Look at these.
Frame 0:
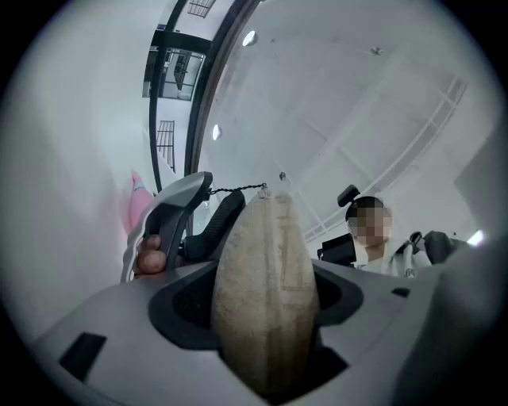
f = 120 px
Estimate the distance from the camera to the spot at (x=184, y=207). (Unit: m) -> about 0.096 metres
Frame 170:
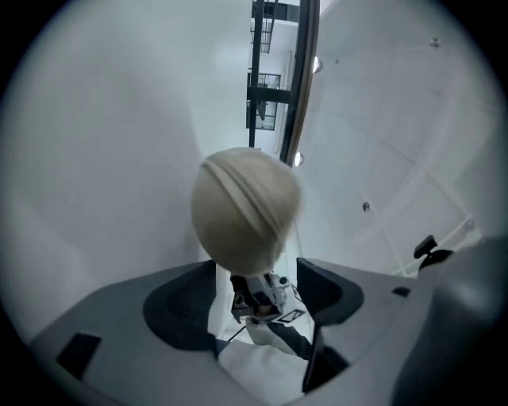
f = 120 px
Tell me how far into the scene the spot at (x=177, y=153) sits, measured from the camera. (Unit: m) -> about 0.108 metres
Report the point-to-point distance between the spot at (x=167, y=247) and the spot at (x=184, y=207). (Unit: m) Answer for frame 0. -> about 0.039 metres
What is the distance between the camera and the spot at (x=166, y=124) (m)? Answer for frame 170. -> about 0.085 metres
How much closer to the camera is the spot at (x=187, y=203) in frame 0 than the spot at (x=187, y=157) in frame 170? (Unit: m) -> 0.033 metres
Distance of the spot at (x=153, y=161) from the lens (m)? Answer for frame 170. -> about 0.077 metres
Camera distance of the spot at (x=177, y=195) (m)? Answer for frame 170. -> about 0.115 metres
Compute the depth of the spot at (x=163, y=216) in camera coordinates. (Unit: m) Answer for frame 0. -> about 0.096 metres
